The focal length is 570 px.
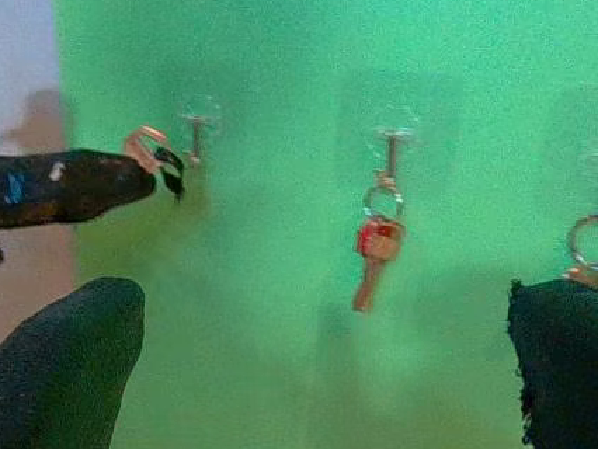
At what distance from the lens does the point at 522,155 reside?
228mm

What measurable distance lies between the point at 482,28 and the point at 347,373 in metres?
0.172

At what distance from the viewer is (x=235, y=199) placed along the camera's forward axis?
29.1 cm

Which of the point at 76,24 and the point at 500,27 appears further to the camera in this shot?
the point at 76,24

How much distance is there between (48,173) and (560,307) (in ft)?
0.673

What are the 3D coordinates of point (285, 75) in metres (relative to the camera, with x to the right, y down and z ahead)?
(-0.006, -0.068, 0.264)

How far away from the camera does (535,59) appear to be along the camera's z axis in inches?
8.65

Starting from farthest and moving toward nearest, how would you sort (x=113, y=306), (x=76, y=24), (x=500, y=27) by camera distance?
(x=76, y=24) > (x=500, y=27) > (x=113, y=306)

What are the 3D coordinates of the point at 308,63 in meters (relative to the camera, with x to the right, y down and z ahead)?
(0.004, -0.072, 0.258)

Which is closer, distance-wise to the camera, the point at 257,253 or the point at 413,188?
the point at 413,188

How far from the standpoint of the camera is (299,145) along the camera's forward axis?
0.879 feet

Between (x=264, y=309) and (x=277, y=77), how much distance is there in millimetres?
119

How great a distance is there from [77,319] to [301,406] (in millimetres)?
246

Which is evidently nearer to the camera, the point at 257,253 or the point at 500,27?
the point at 500,27

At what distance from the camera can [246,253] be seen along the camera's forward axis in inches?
11.67

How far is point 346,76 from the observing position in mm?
252

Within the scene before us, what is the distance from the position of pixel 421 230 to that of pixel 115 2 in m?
0.194

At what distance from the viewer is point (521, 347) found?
101mm

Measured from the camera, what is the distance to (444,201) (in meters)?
0.245

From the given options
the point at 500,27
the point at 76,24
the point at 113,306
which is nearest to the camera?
the point at 113,306

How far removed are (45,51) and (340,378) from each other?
0.806ft

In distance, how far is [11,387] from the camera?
65 millimetres

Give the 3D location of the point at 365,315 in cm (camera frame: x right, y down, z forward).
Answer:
(3.2, 4.4, 27.5)
